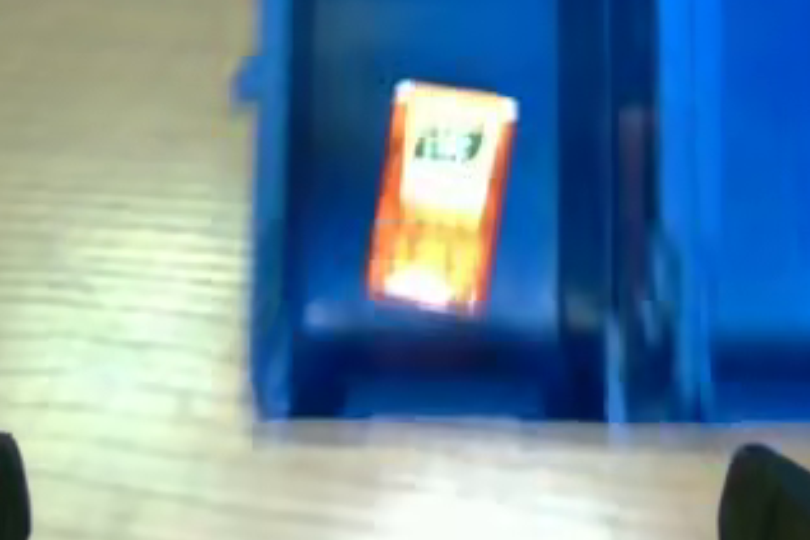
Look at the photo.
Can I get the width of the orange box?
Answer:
Approx. 0.031 m.
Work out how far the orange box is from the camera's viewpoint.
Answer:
Approx. 0.215 m.
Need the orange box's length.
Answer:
Approx. 0.057 m.
